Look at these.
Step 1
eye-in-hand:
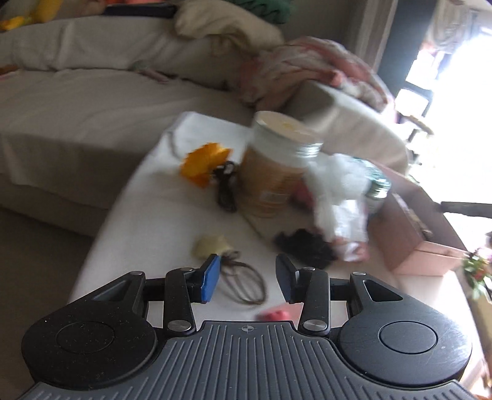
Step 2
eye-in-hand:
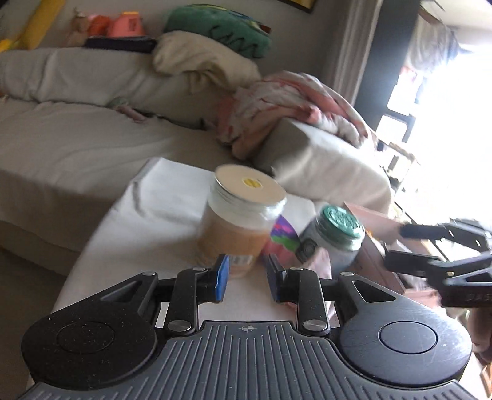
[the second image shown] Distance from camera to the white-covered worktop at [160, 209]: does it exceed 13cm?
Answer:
yes
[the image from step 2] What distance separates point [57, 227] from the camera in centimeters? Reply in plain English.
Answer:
I'd say 41.3cm.
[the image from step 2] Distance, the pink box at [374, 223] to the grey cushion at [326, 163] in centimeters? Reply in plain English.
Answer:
Straight line: 15.3cm.
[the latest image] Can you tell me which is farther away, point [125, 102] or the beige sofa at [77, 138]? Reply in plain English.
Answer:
It's point [125, 102].
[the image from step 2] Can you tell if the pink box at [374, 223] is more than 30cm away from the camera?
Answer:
yes
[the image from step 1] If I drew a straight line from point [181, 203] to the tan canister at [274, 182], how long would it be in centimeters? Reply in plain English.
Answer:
I get 9.9cm.
